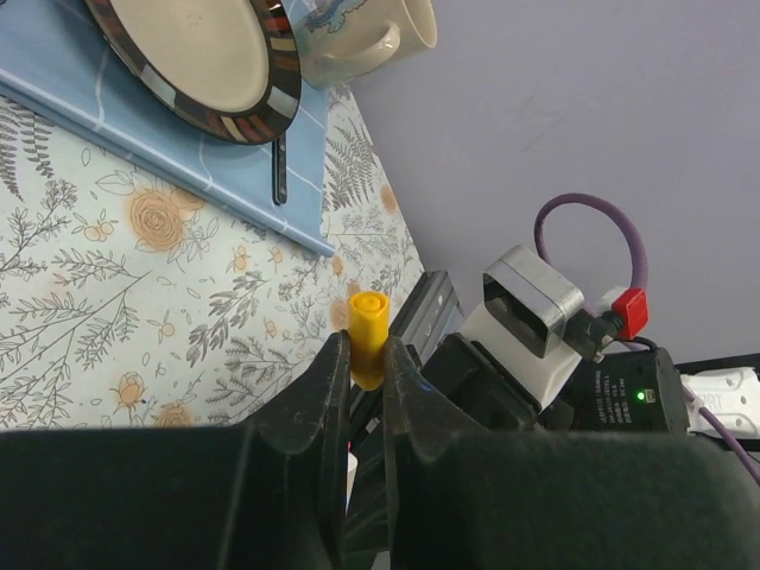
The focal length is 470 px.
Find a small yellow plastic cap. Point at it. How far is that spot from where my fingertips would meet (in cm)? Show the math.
Where the fingertips would meet: pixel (366, 345), depth ≈ 14.9 cm
Small yellow plastic cap: pixel (368, 308), depth ≈ 13.3 cm
Ahead = object depth - fingertip depth = 13.3 - 14.9 = -1.6 cm
Right of the fingertips ≈ 0.1 cm
Down from the fingertips ≈ -1.3 cm
Straight-line distance = sqrt(ahead^2 + right^2 + down^2) = sqrt((-1.6)^2 + 0.1^2 + (-1.3)^2) = 2.1 cm
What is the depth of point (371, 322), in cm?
13.3
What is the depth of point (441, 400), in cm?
9.2
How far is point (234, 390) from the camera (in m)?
0.35
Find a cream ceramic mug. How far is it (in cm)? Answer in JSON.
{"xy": [347, 38], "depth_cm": 45.7}
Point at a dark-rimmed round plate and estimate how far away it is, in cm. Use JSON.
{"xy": [217, 59], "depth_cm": 38.7}
